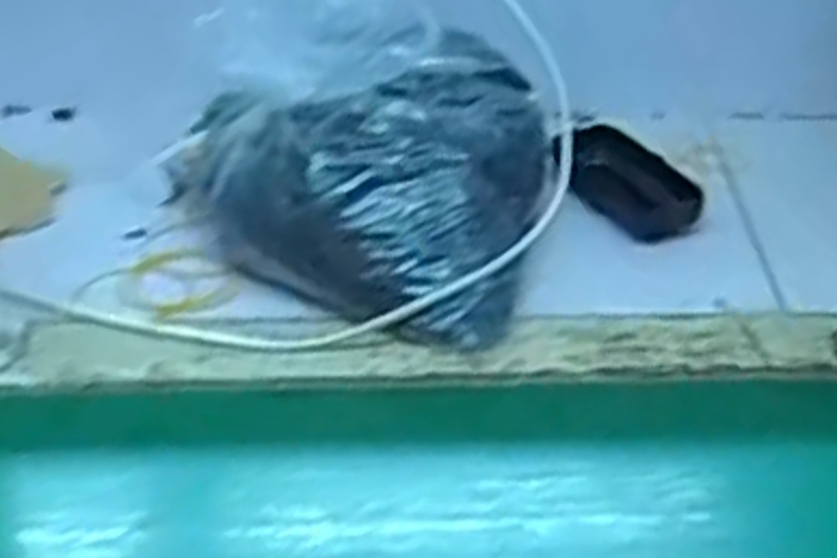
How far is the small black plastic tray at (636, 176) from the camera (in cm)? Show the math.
Endpoints: (573, 131), (698, 220)
Actual size ≈ 9.3 cm
Size in pixels = √((698 - 573)² + (220 - 131)²) = 153 px
Focal length ≈ 1250 px
Depth = focal length · actual size / size in pixels = 1250 · 9.3 / 153 = 76.0 cm
